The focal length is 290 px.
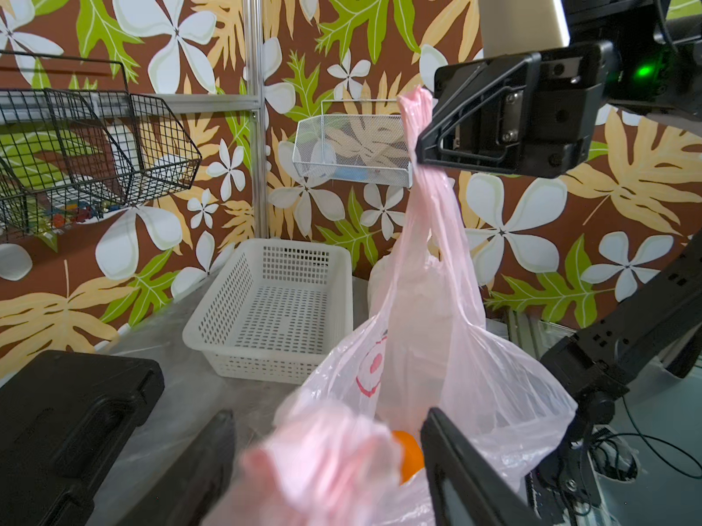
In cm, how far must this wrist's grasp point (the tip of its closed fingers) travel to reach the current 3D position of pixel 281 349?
49.5

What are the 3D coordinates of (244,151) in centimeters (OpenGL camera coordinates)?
(-30.0, 29.1, -79.8)

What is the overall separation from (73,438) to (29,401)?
92 mm

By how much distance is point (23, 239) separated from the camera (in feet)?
1.29

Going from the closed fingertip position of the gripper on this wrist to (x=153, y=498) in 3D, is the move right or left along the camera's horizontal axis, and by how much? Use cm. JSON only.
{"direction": "left", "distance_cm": 3.4}

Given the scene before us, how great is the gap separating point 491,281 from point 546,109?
615mm

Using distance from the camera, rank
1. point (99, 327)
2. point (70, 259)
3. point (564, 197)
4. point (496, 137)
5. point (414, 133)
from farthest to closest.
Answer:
point (564, 197) > point (99, 327) > point (70, 259) > point (496, 137) > point (414, 133)

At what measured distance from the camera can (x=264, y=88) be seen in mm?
764

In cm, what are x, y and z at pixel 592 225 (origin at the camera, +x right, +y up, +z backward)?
(47.7, 7.1, -62.9)

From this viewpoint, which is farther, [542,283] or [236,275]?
[542,283]

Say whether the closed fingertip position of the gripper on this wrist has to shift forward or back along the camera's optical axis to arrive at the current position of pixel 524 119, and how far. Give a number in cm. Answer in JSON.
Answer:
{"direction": "forward", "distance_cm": 10.0}

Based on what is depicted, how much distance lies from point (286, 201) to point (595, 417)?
786mm

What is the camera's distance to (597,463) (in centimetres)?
46.7

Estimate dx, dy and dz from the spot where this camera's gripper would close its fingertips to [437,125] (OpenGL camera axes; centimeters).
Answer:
(5.7, 12.4, -7.8)

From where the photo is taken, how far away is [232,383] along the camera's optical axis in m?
0.49

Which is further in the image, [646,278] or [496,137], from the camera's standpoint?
[646,278]

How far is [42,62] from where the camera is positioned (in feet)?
1.20

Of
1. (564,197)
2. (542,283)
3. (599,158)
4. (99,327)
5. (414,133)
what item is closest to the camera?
(414,133)

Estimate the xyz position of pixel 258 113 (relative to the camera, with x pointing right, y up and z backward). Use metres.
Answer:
(-0.254, 0.381, -0.778)

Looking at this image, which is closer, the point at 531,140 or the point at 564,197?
the point at 531,140

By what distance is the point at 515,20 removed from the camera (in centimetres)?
19.4

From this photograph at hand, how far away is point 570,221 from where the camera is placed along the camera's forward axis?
25.24 inches

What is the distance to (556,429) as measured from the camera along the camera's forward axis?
0.610ft

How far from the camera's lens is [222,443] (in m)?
0.08

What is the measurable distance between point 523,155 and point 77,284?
65.6 cm

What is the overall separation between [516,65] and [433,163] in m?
0.07

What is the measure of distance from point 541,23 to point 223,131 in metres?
0.69
